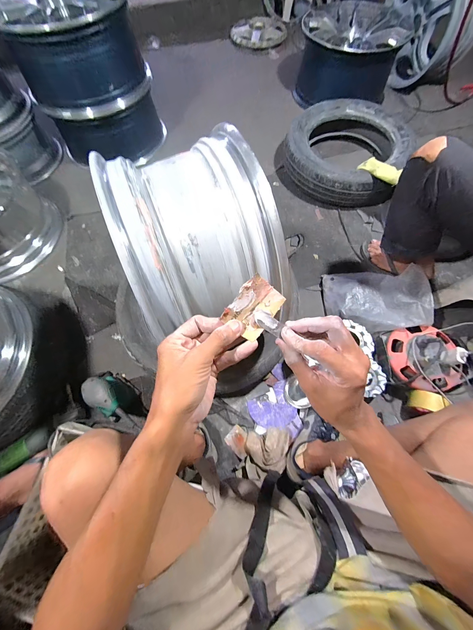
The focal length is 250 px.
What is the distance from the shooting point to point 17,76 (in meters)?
1.032

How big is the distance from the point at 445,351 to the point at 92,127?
1.624 meters

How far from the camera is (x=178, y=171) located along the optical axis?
0.412m

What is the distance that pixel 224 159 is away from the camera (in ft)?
1.306

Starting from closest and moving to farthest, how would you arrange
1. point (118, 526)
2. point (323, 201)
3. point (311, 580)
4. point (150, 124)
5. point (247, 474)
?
point (118, 526)
point (311, 580)
point (247, 474)
point (323, 201)
point (150, 124)

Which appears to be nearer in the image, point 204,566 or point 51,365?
point 204,566

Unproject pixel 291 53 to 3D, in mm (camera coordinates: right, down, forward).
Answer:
(328, -1560, 1474)

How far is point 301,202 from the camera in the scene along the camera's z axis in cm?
106.1

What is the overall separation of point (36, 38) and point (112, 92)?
0.246 metres

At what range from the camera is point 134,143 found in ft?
4.022

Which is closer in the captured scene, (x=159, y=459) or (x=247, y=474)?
(x=159, y=459)

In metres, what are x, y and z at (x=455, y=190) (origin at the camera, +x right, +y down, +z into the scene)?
(0.480, -0.274, 0.543)

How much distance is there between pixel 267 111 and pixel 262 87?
116mm

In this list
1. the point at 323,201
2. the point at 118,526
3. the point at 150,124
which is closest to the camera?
the point at 118,526

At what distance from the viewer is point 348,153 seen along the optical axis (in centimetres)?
114.0

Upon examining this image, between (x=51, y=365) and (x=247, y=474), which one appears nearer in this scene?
(x=247, y=474)

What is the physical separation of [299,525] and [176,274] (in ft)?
1.384

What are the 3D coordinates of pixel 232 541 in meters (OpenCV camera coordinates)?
(-0.006, 0.323, 0.352)

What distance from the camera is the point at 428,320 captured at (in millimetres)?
693

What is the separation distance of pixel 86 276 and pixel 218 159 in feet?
2.521

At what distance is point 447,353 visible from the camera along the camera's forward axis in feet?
2.223

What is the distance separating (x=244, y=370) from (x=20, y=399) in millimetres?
603

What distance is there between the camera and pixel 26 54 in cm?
88.4
